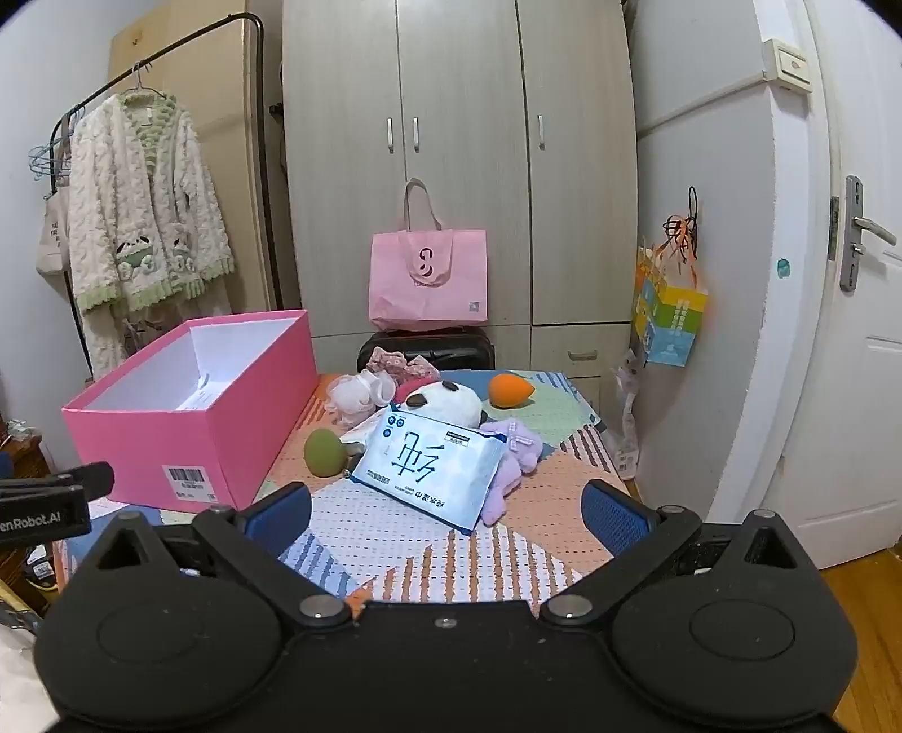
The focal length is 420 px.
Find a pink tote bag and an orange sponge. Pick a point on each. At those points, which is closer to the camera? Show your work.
Pink tote bag: at (427, 278), depth ~ 109.7 cm
Orange sponge: at (508, 390), depth ~ 49.3 cm
Comparison: 49.3 < 109.7
Closer: orange sponge
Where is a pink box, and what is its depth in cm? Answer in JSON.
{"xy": [192, 421], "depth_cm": 29.2}
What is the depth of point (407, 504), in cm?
35.8
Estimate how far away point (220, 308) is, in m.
1.289
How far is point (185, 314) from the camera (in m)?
1.202
